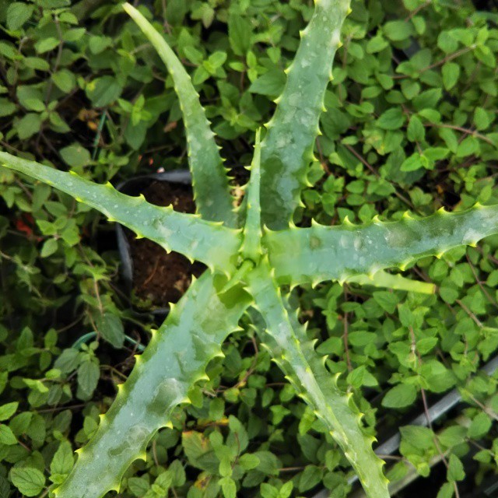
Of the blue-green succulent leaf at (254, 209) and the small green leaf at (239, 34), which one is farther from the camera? The small green leaf, by depth.
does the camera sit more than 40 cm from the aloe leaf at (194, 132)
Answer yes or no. Yes
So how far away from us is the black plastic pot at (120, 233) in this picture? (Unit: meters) Around 0.58 m.
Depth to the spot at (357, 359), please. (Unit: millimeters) I'd estimate 548 mm.
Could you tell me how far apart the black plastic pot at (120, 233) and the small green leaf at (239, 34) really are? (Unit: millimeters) Roughly 180 mm in a straight line.
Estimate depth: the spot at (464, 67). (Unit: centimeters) Somewhere near 59 cm.
